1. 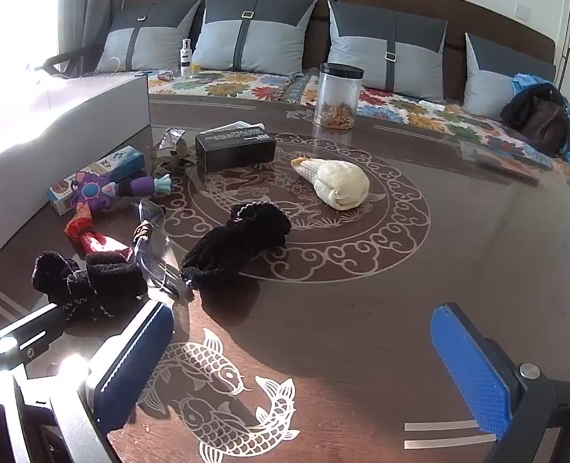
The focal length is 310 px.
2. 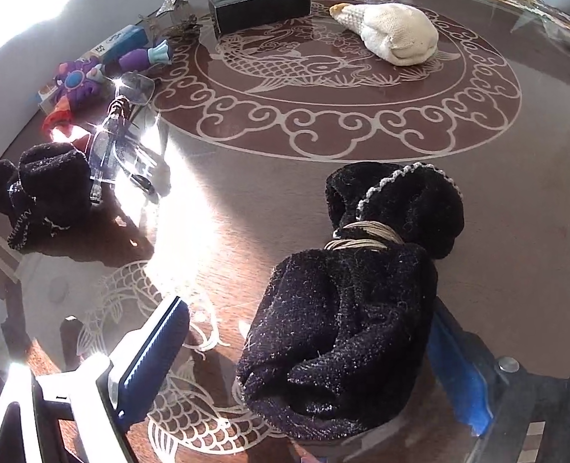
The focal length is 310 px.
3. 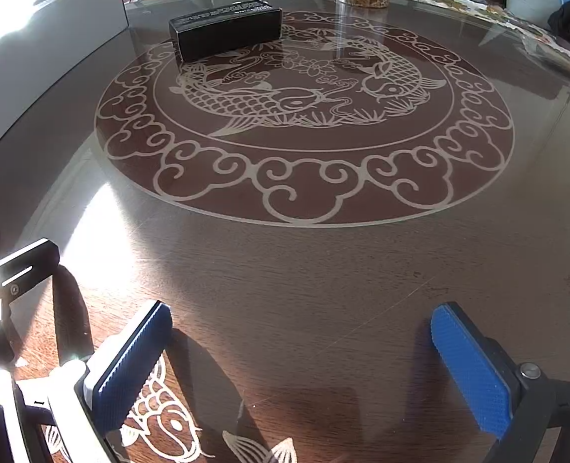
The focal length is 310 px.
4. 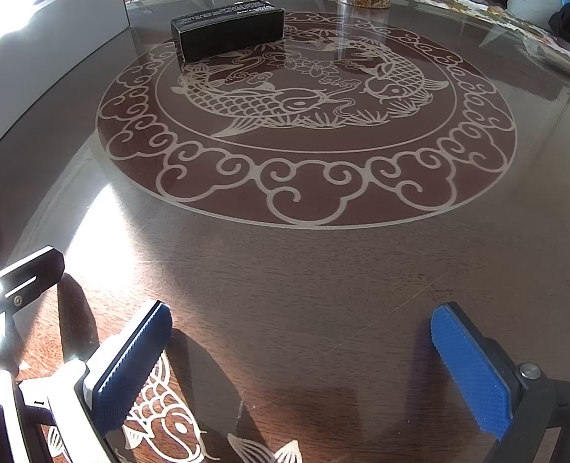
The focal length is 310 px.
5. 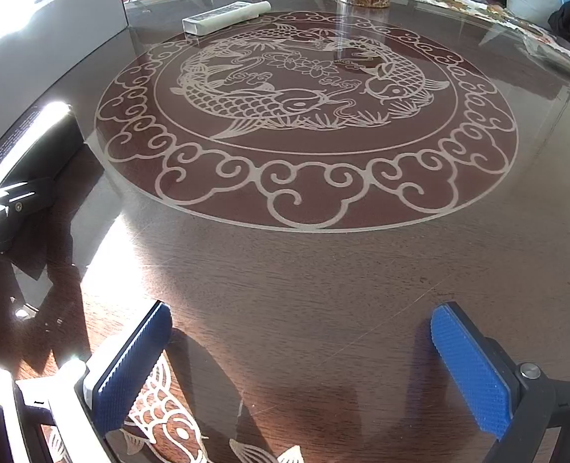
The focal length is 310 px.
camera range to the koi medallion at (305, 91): 203 mm.
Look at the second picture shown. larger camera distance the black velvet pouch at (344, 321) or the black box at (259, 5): The black box.
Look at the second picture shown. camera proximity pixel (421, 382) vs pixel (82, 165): Pixel (421, 382).
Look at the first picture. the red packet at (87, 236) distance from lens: 244 mm.
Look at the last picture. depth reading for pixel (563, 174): 154 mm.
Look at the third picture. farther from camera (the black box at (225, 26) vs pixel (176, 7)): Pixel (176, 7).
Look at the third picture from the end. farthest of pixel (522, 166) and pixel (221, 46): Pixel (221, 46).
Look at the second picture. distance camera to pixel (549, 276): 112 mm.
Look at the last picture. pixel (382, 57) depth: 239 mm.
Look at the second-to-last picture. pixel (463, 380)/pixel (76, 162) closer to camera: Pixel (463, 380).
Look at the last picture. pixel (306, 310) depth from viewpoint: 117 mm.
